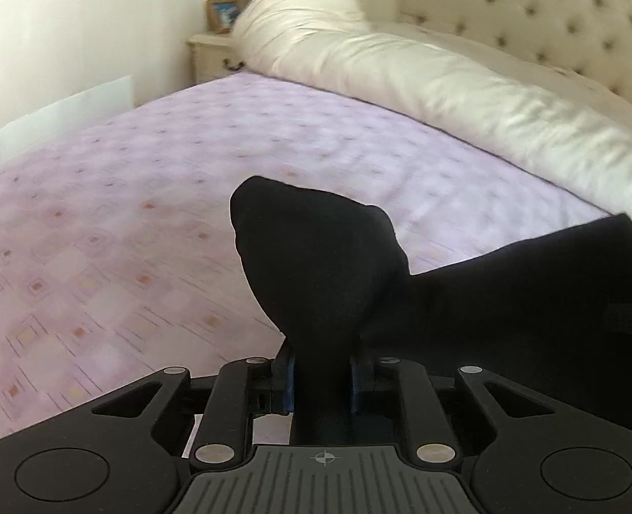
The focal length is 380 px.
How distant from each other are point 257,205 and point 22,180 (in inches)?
18.95

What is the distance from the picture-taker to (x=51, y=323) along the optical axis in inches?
10.18

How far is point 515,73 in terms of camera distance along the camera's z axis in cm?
82.5

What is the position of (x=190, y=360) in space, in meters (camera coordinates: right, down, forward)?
(-0.093, 0.076, 0.259)

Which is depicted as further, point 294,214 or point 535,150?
point 535,150

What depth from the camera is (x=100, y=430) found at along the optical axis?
0.06 m

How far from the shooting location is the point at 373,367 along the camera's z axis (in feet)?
0.35

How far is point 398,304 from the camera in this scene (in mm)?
166

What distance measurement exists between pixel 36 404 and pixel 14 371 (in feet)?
0.14

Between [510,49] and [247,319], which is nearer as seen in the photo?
[247,319]

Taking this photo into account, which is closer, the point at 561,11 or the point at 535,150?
the point at 535,150

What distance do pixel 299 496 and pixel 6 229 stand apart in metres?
0.47

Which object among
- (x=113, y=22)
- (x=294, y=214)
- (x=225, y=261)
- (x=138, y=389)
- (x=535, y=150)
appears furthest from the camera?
(x=113, y=22)

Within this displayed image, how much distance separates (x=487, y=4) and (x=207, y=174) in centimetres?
120.9

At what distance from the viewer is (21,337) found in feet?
0.79

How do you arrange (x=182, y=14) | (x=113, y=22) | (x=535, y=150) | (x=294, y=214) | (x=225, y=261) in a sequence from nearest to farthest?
(x=294, y=214)
(x=225, y=261)
(x=535, y=150)
(x=113, y=22)
(x=182, y=14)

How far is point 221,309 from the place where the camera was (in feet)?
0.98

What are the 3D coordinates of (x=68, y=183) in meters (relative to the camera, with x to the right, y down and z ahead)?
(-0.333, -0.099, 0.415)

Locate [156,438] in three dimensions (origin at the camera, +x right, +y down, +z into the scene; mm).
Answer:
(-33, 37, 66)

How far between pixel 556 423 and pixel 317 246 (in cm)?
12.0

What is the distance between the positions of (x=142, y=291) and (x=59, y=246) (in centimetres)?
12.8

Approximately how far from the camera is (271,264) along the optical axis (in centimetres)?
15.5

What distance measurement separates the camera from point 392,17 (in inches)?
47.40
